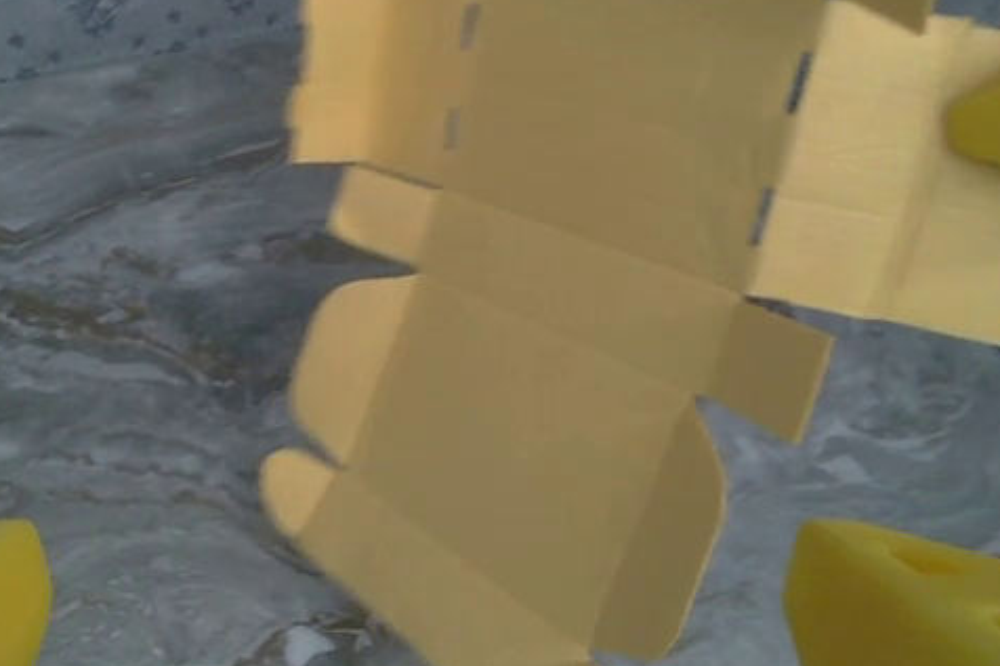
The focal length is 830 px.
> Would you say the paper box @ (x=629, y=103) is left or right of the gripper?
Right
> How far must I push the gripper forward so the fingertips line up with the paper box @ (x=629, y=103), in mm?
219 millimeters
